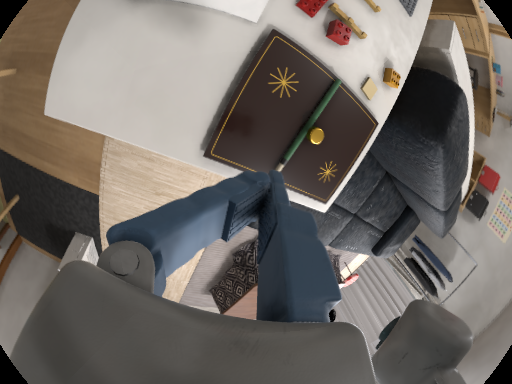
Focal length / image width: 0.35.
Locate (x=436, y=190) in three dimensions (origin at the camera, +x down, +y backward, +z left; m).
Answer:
(-0.005, -0.409, -0.645)

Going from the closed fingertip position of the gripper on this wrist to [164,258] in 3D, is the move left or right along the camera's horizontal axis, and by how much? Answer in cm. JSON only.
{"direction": "left", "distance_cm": 4.1}

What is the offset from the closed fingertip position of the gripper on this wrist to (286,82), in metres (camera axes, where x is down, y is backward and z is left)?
(-0.143, -0.064, -0.035)

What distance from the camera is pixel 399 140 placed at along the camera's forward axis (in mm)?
377

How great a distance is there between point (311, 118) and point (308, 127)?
1.5cm

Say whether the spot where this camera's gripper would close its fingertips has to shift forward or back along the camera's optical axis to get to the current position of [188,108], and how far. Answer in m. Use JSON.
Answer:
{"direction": "forward", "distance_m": 0.064}

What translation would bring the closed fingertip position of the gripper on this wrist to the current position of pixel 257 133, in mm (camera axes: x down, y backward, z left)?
(-77, -96, 4)

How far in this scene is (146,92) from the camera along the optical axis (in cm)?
17.9

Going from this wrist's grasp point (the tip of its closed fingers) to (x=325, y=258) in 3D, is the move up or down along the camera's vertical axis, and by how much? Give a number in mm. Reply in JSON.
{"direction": "down", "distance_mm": 30}

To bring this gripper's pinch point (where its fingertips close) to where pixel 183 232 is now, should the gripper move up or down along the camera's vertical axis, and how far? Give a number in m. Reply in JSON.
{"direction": "down", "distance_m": 0.020}

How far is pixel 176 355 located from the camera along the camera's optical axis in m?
0.019

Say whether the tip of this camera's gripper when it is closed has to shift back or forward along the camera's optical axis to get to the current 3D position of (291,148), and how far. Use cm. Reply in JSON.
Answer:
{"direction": "forward", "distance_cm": 11.3}

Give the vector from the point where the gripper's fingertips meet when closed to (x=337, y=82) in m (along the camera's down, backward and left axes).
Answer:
(-0.158, -0.068, -0.115)

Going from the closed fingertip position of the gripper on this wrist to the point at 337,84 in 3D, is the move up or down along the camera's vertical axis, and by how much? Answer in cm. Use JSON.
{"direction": "up", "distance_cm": 15.5}

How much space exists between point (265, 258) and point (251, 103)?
0.199m

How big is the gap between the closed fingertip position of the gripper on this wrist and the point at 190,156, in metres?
0.150

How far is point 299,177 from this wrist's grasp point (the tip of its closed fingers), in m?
0.170

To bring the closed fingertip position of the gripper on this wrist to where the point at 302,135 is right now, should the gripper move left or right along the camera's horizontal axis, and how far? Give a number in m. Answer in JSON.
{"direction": "right", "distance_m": 0.062}

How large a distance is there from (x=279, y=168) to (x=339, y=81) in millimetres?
167

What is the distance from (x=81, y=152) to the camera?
2.415 feet
